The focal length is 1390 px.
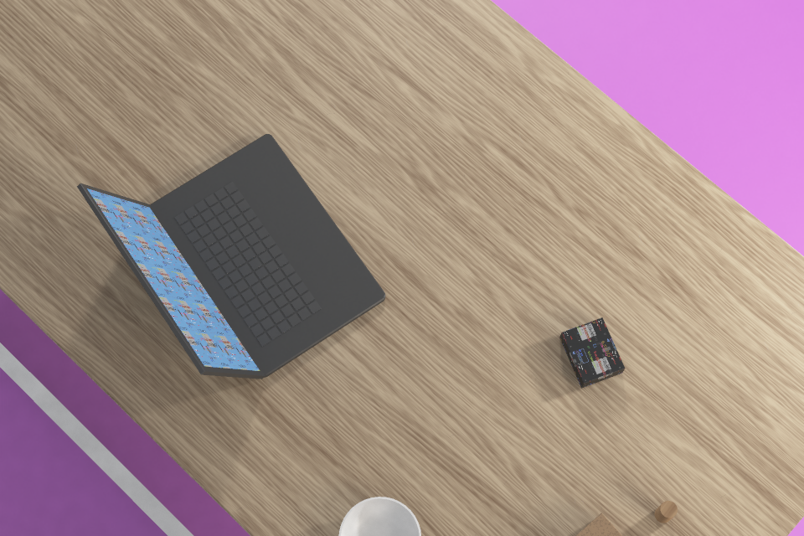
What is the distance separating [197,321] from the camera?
207.7 cm

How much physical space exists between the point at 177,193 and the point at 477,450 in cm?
63.8

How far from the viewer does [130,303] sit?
2.22 m

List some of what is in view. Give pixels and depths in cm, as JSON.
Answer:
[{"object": "cylinder", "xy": [666, 512], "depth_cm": 206.7}]

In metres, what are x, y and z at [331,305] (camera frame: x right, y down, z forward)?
(-0.112, 0.059, 2.207)

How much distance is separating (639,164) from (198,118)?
0.74 metres

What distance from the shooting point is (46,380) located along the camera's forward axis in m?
2.81

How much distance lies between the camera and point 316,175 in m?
2.29

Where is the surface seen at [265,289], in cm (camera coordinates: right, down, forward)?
(-21.6, 3.4, 221.5)

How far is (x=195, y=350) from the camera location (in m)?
1.99

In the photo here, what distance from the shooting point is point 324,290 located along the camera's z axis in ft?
7.27

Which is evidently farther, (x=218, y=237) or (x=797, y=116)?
(x=797, y=116)

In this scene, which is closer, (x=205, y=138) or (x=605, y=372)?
(x=605, y=372)

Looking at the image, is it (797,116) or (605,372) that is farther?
(797,116)

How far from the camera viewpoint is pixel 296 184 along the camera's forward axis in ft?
7.46

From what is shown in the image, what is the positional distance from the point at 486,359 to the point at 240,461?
41.3cm

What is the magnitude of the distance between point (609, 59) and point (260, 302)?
1.20 meters

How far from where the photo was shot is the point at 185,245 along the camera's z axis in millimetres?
2239
